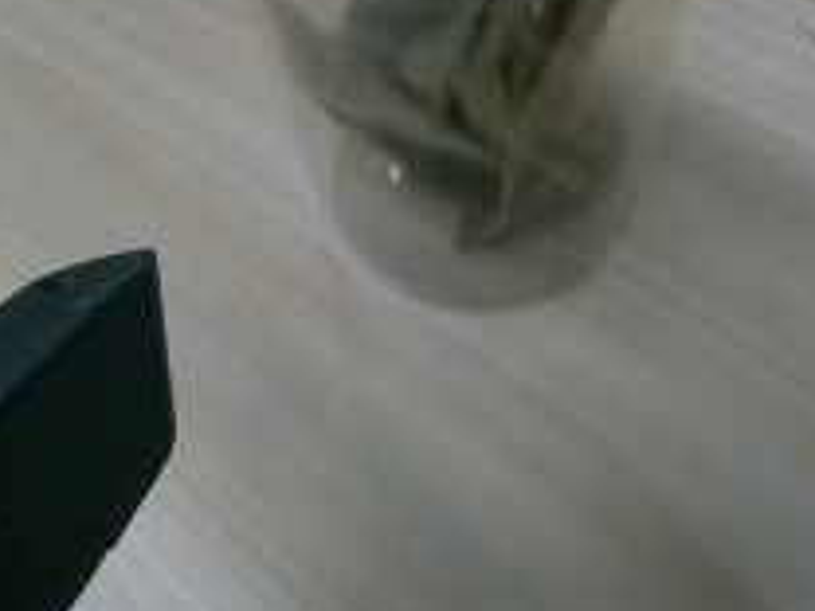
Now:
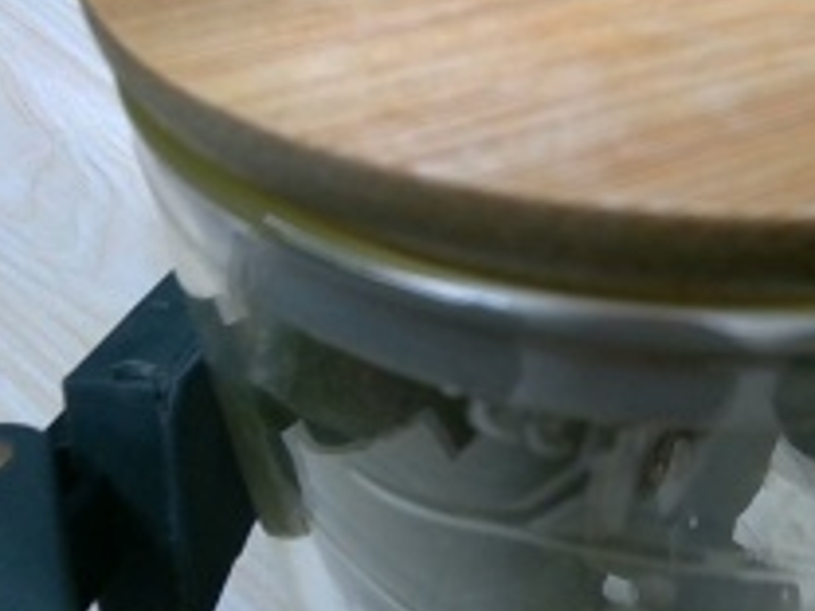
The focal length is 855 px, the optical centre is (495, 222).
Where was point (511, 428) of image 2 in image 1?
out of view
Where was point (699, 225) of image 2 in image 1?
out of view
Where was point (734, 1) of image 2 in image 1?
out of view
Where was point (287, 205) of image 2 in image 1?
out of view
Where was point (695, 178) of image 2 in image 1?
out of view
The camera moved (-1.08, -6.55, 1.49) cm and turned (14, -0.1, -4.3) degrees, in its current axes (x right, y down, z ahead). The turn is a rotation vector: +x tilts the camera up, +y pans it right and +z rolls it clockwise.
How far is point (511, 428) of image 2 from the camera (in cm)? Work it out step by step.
Match in image 1: out of view, so can't triangulate
Depth ~ 5.1 cm
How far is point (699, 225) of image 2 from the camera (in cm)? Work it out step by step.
Match in image 1: out of view, so can't triangulate
Depth ~ 3.9 cm
